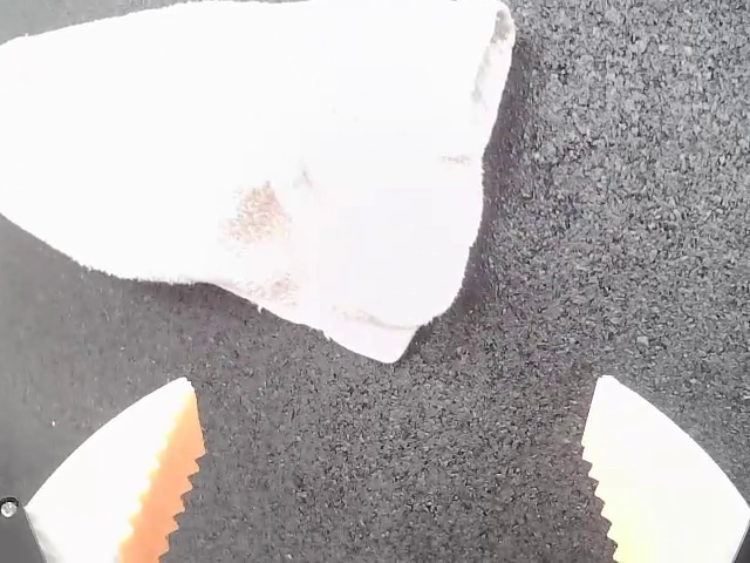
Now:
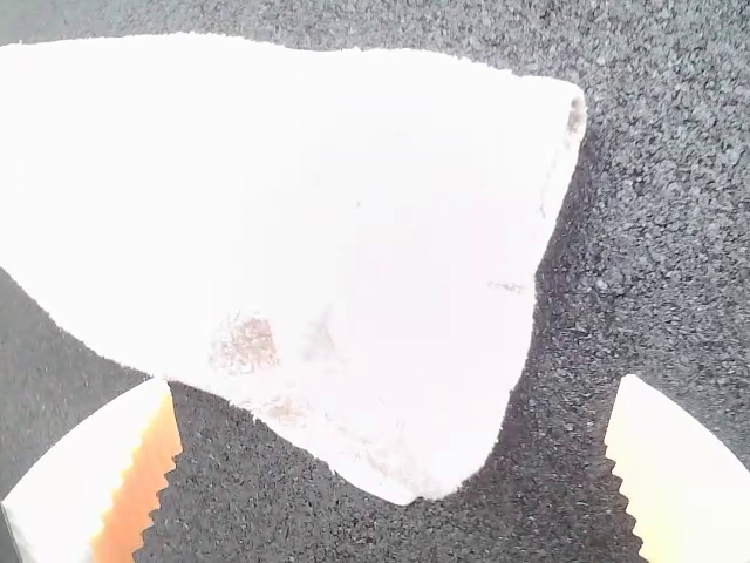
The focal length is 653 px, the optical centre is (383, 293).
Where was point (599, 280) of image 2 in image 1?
[537, 154]
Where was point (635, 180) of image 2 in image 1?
[560, 73]
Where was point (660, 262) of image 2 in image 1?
[586, 134]
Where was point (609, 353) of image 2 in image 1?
[551, 211]
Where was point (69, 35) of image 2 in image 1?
[74, 23]
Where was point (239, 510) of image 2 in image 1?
[250, 402]
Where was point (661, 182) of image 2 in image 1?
[581, 72]
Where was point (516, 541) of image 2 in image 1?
[491, 386]
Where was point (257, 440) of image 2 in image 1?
[263, 333]
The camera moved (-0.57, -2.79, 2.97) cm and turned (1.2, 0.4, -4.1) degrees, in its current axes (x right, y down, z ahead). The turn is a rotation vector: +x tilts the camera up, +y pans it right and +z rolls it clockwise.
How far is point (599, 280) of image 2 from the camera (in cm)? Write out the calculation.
In image 1: (537, 154)
Lens distortion: too large to triangulate
Depth by eye ~ 13.8 cm
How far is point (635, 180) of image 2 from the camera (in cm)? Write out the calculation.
In image 1: (560, 73)
Lens distortion: too large to triangulate
Depth by eye ~ 13.5 cm
